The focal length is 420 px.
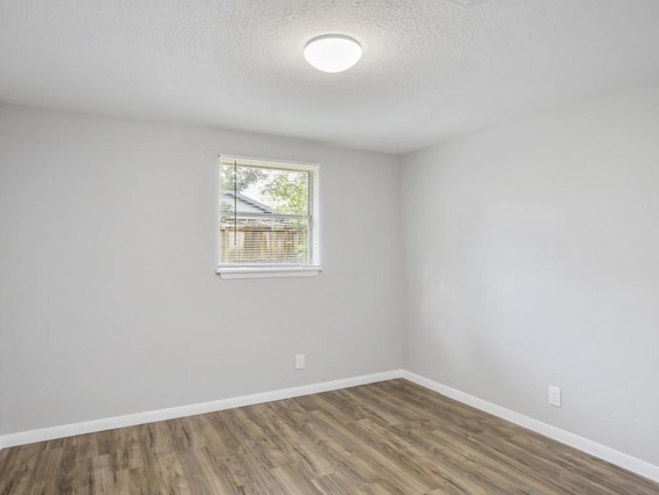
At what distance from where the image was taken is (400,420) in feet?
11.0

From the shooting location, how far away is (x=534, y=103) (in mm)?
3020

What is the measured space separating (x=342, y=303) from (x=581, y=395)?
2097 mm

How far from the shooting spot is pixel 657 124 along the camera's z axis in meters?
2.55

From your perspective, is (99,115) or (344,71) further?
(99,115)

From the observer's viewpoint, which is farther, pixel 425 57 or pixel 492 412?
pixel 492 412

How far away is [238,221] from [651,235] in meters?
2.98

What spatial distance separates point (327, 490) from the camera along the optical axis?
2356mm

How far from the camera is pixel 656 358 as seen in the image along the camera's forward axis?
2545 mm

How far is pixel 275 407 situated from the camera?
3.61 meters

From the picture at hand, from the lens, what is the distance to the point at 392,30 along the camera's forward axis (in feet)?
6.64

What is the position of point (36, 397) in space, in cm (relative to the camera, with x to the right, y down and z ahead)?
(-207, 105, 291)

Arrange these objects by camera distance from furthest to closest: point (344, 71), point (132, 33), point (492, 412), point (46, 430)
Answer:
point (492, 412) → point (46, 430) → point (344, 71) → point (132, 33)

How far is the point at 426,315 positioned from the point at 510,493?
6.60 feet

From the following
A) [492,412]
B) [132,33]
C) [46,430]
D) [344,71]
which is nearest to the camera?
[132,33]

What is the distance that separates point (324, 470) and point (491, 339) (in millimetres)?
1783

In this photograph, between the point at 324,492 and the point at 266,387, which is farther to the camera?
the point at 266,387

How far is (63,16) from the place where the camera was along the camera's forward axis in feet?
6.09

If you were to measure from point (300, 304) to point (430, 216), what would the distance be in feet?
5.07

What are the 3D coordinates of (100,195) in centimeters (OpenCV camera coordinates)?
(-173, -39, 314)

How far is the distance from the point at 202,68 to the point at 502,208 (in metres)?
2.50

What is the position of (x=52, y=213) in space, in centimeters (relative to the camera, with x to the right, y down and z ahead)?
(-200, -24, 299)

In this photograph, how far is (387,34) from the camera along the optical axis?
2054 millimetres
